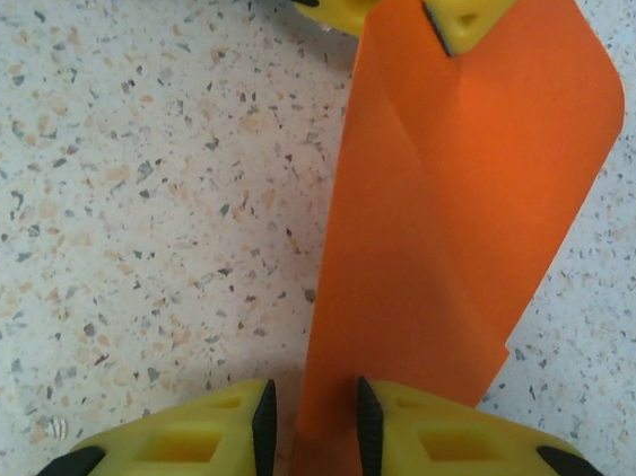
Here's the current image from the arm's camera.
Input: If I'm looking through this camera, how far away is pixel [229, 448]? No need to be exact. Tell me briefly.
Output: The depth is 62 mm.
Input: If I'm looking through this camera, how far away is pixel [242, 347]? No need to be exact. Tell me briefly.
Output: The depth is 106 mm.
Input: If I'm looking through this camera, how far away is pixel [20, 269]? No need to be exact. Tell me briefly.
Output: The depth is 91 mm.
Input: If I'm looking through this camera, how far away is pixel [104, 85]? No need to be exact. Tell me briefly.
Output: The depth is 104 mm.
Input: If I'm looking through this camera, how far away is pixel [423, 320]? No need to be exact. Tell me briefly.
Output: The depth is 107 mm.
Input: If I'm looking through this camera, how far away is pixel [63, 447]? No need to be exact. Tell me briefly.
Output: The depth is 88 mm.
